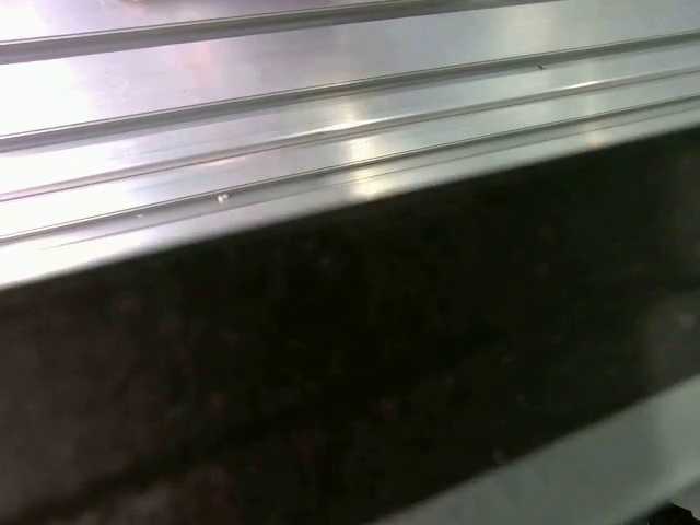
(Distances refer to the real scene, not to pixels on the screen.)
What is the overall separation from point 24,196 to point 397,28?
0.603ft

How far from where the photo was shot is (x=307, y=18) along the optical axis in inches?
8.07

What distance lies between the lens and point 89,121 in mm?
176

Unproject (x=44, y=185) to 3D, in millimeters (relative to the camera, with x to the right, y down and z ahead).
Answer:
(-122, -33, 172)

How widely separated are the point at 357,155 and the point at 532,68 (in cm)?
11.7

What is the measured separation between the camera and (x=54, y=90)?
0.175 m

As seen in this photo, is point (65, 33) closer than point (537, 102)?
Yes

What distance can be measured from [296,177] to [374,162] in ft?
0.128

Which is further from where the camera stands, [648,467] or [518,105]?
[518,105]

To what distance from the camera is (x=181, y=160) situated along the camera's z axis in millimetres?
187

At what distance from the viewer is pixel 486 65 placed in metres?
0.229

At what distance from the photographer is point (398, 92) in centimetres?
21.7

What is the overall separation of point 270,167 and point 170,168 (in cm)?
4.3

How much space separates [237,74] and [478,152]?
12.5 centimetres

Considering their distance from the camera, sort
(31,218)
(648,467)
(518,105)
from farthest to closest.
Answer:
(518,105) → (648,467) → (31,218)

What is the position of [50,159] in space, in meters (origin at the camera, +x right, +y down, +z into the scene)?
(-0.121, -0.045, 0.175)

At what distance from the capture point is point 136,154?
0.598 ft

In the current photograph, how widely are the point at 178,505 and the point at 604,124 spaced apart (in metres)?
0.280

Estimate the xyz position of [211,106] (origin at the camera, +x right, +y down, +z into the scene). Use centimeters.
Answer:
(-6.1, -7.2, 19.1)

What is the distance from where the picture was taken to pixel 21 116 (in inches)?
6.76

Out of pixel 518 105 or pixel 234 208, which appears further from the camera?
pixel 518 105

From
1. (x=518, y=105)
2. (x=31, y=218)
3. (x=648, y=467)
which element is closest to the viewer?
(x=31, y=218)

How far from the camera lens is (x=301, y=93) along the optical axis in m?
0.202
